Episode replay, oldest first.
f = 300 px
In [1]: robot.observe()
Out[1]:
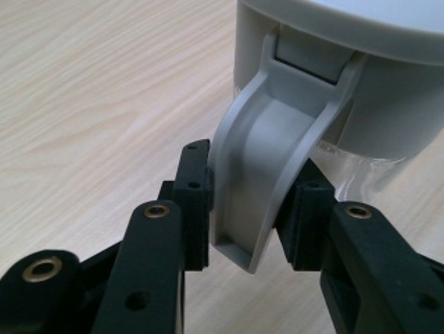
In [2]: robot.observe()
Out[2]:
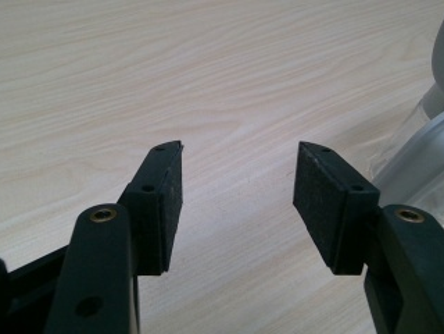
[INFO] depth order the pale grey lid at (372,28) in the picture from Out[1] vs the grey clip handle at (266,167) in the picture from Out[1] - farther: The grey clip handle.
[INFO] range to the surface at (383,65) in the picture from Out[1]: 6.9 centimeters.
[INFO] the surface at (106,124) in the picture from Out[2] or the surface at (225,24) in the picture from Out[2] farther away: The surface at (225,24) in the picture from Out[2].
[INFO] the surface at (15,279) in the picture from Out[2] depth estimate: 6.4 centimeters.
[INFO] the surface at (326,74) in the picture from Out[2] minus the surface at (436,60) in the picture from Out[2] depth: 16.5 centimeters.
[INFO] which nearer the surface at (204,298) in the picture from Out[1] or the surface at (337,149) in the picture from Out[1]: The surface at (337,149) in the picture from Out[1].
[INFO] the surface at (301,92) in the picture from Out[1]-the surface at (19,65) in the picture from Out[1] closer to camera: The surface at (301,92) in the picture from Out[1].
